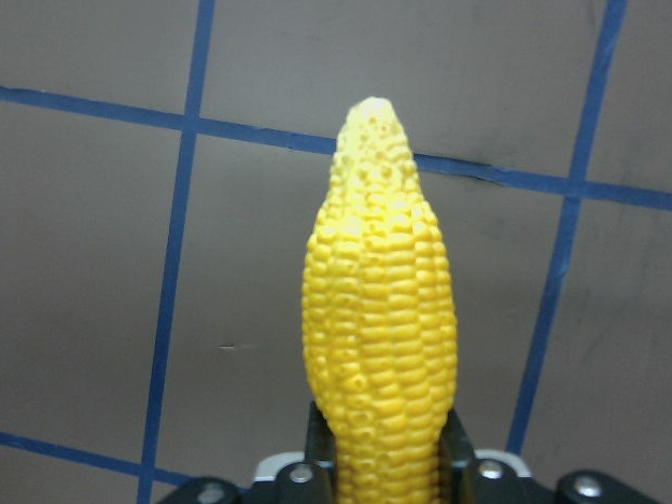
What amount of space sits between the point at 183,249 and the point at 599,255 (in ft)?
0.935

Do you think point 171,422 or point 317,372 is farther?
point 171,422

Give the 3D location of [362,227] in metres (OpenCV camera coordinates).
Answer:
(0.007, -0.006, 0.128)

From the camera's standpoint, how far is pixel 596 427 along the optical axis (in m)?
0.354

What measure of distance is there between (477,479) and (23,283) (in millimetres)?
360

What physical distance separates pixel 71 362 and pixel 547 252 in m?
0.349

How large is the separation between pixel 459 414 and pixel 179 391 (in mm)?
205

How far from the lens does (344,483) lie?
0.429ft

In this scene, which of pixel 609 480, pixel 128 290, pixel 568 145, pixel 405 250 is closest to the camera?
pixel 609 480

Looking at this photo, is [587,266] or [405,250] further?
[587,266]

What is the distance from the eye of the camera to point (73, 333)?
1.197ft

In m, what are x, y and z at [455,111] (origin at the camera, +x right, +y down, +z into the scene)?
(0.078, -0.092, 0.325)

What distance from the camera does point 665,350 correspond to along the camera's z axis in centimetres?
34.2

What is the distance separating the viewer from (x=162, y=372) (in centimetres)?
36.6

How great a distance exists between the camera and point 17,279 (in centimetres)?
36.0

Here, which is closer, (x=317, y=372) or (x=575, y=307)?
(x=317, y=372)

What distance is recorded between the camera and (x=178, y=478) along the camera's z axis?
0.380 metres

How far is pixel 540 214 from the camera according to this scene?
332 mm

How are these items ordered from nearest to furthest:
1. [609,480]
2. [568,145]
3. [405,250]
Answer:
[609,480], [405,250], [568,145]

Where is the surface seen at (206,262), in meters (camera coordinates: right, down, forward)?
(-0.091, 0.007, 0.351)

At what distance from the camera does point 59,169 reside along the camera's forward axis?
1.134 feet

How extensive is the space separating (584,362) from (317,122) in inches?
9.79

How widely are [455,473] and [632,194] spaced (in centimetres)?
28.1
